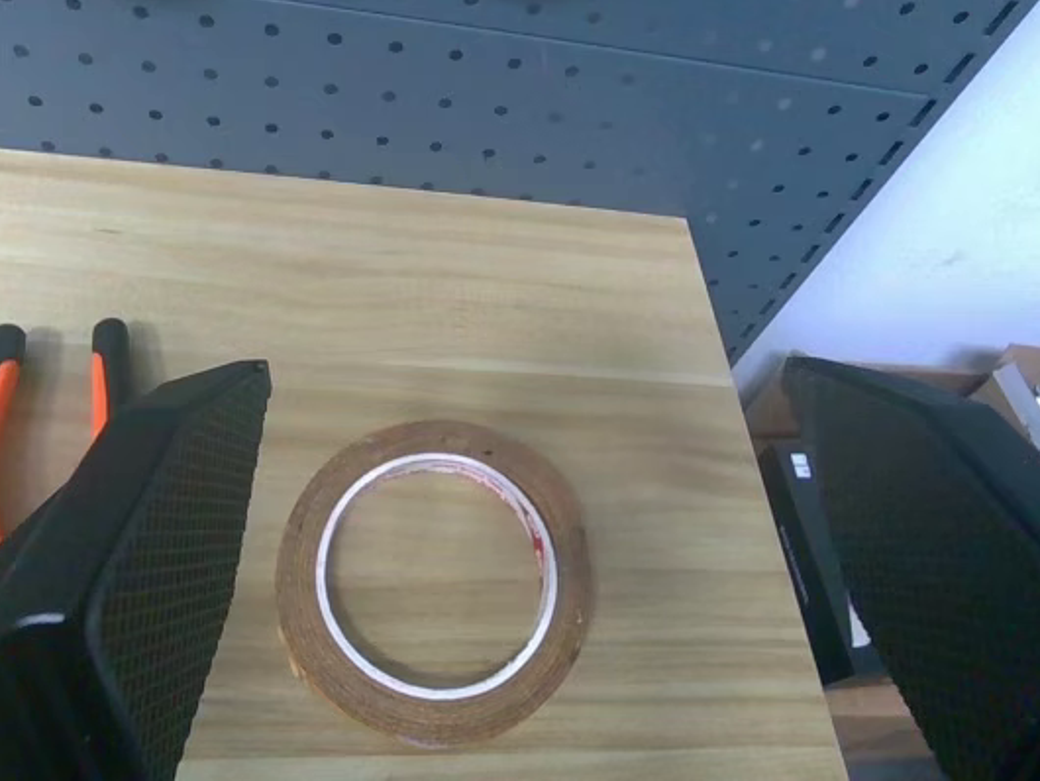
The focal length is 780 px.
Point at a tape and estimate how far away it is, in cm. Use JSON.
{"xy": [436, 717], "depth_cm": 21.8}
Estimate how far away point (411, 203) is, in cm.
35.2
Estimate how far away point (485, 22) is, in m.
0.292
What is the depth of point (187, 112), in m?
0.320
